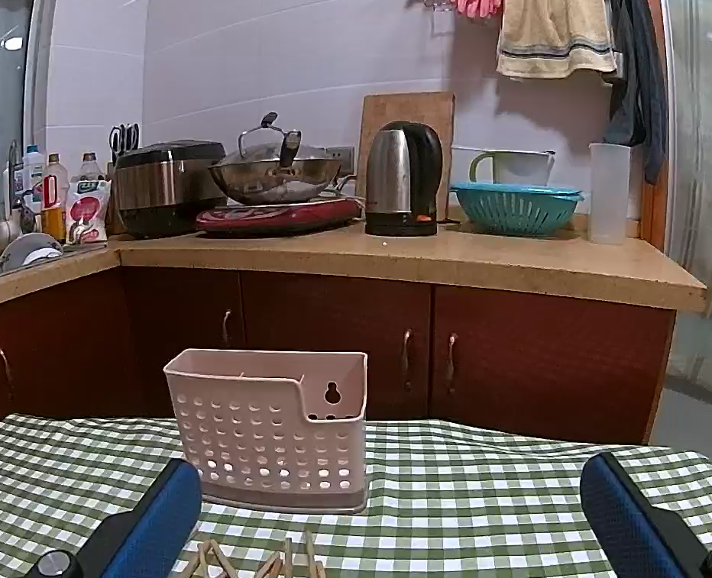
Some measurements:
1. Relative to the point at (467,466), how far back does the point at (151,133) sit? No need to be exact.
1138 mm
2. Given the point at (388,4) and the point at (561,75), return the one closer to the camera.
the point at (561,75)
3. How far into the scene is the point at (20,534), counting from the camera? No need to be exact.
343 mm
